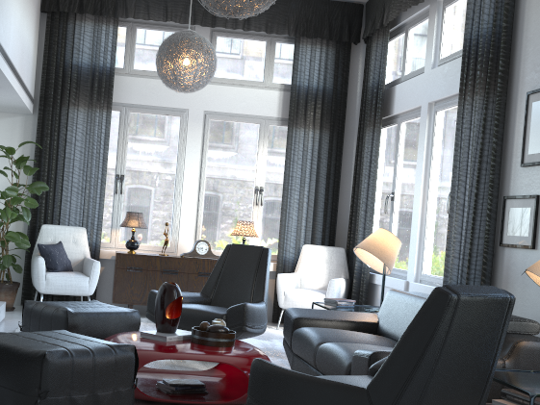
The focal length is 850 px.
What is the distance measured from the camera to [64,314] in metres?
5.03

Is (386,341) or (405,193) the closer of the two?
(386,341)

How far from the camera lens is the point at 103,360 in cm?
370

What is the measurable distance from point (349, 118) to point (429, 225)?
7.17ft

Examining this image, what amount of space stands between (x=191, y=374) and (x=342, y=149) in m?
4.20

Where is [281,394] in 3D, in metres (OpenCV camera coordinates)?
(0.04, 0.72, 3.19)

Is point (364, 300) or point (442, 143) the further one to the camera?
point (364, 300)

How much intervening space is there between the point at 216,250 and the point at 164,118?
1431mm

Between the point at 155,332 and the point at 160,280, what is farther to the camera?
the point at 160,280

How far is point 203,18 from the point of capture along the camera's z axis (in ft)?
27.8

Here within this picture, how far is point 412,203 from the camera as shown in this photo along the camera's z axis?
750 centimetres

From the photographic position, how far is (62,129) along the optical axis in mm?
8215

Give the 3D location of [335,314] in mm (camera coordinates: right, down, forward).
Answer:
(433, 746, 5728)

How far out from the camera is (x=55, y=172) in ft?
27.0

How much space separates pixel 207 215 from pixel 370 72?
212 cm

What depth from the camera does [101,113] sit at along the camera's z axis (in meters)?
8.30

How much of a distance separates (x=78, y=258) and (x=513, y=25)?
4.45 metres

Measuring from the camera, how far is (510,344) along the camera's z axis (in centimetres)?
413

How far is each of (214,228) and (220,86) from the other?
1.44m

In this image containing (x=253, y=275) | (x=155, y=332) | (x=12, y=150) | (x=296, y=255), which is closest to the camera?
(x=155, y=332)

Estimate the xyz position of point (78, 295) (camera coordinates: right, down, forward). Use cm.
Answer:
(-175, 85, 765)

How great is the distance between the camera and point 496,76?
230 inches

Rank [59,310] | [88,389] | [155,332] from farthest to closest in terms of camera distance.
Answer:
[59,310]
[155,332]
[88,389]
